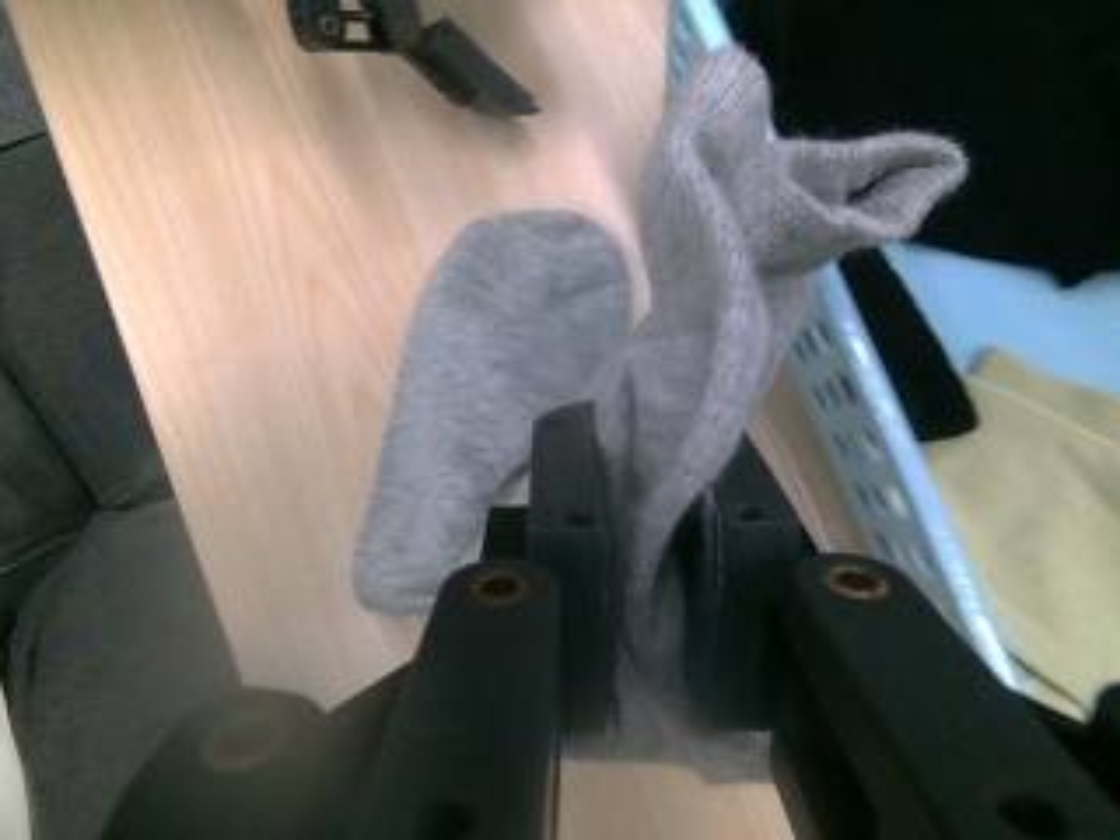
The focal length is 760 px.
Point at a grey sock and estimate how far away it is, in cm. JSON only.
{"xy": [519, 323], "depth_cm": 22.2}
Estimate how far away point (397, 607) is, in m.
0.209
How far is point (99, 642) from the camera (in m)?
0.336
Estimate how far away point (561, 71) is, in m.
0.254
